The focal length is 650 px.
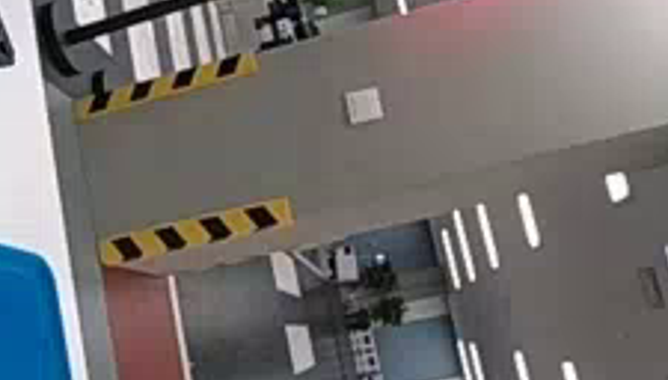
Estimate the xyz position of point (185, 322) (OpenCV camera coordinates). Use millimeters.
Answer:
(-830, 736, 3478)

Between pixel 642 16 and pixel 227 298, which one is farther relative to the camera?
pixel 227 298

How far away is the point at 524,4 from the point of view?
8.462 feet

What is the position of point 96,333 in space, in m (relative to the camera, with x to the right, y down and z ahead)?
(-0.901, 0.545, 2.318)

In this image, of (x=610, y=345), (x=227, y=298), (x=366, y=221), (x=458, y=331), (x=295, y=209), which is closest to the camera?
(x=295, y=209)

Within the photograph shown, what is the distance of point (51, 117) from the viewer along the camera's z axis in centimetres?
242.3

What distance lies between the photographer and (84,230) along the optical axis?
243.2 centimetres

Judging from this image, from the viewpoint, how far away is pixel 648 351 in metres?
4.500

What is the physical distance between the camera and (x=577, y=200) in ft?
16.972

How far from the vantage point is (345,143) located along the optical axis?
2.519 m

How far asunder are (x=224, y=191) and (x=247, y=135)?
0.801ft

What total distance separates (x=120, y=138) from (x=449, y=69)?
1.335 metres

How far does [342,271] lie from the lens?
32.277ft

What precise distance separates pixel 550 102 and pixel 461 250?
22.647 feet

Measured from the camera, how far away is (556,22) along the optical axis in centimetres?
255.0

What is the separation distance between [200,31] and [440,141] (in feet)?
12.859

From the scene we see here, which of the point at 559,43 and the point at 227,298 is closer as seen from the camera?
the point at 559,43

